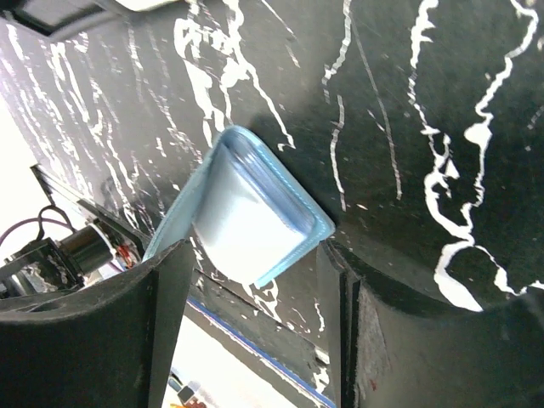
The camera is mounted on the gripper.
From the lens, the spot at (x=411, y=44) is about 0.11 m away.
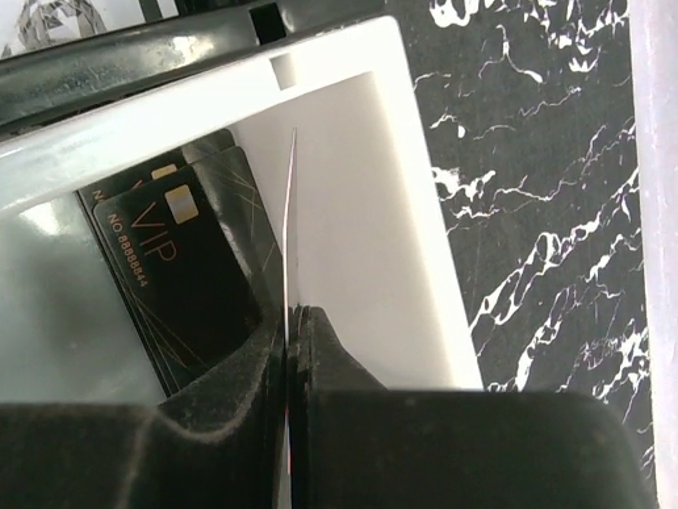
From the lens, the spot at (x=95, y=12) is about 0.14 m away.
